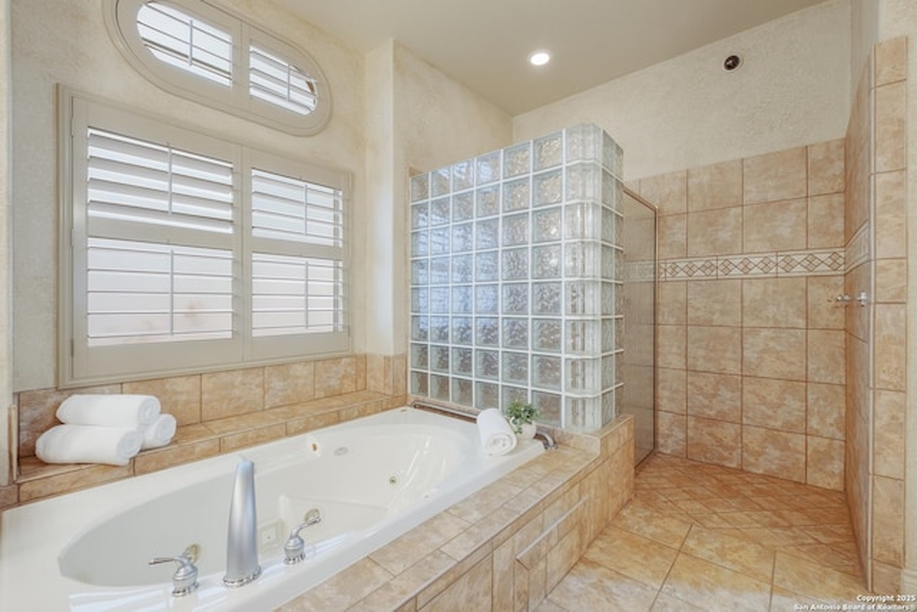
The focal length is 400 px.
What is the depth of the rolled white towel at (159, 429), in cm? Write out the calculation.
Edge pixels: (174, 416), (141, 449)
Physical size ≈ 18.3 cm
Size in the image = sqrt((174 - 141)^2 + (449 - 416)^2) = 47 px
Depth = focal length * physical size / size in the image = 400 * 18.3 / 47 = 155.7 cm
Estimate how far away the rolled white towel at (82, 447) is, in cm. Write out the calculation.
Edge pixels: (35, 444), (141, 447)
Physical size ≈ 38.2 cm
Size in the image = sqrt((141 - 35)^2 + (447 - 444)^2) = 106 px
Depth = focal length * physical size / size in the image = 400 * 38.2 / 106 = 144.2 cm
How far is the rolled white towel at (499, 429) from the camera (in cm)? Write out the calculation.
Edge pixels: (496, 408), (496, 456)
Physical size ≈ 20.3 cm
Size in the image = 456 - 408 = 48 px
Depth = focal length * physical size / size in the image = 400 * 20.3 / 48 = 169.2 cm
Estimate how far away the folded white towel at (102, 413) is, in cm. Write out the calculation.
Edge pixels: (56, 410), (161, 410)
Physical size ≈ 39.7 cm
Size in the image = 161 - 56 = 105 px
Depth = focal length * physical size / size in the image = 400 * 39.7 / 105 = 151.2 cm
